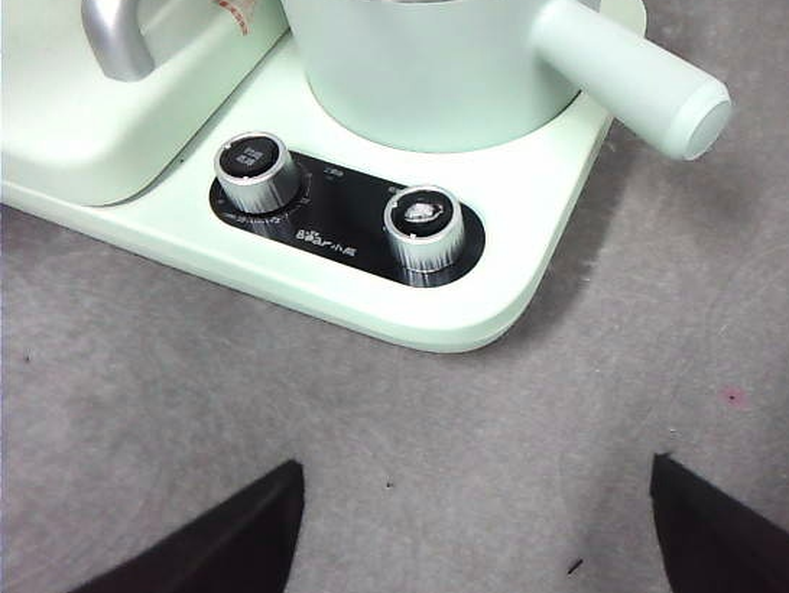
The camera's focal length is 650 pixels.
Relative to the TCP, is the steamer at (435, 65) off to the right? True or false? False.
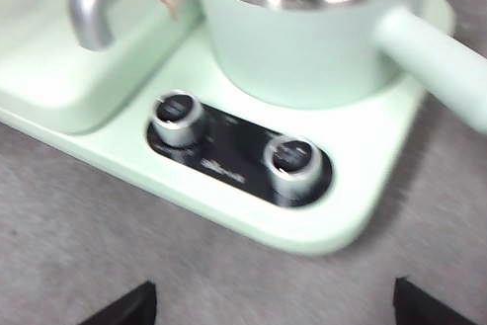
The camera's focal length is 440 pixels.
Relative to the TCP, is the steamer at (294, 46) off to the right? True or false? True.
